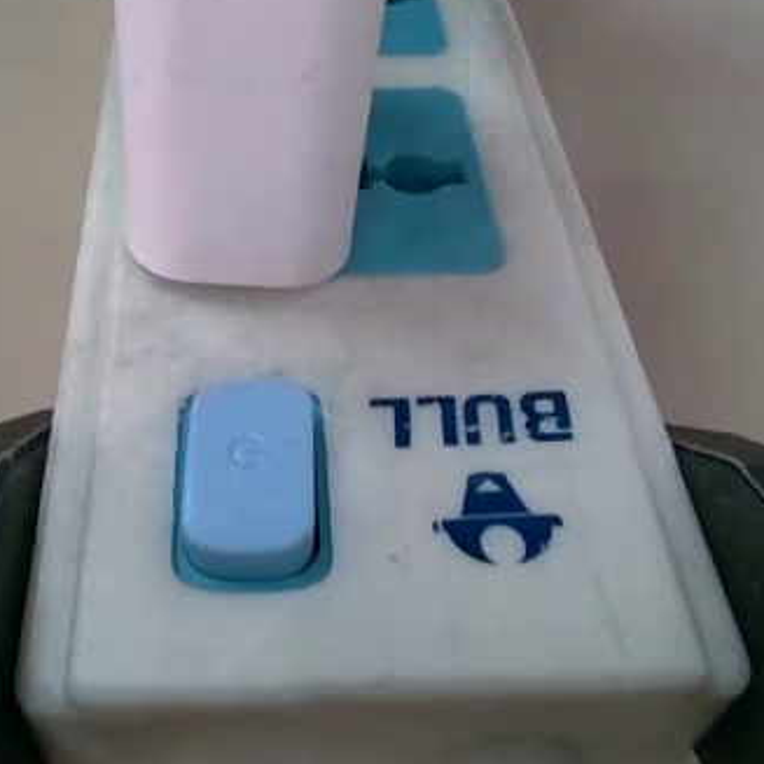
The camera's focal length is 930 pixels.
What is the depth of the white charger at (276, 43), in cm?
7.8
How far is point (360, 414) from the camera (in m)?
0.083
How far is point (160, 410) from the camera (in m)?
0.082
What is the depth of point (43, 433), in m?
0.084
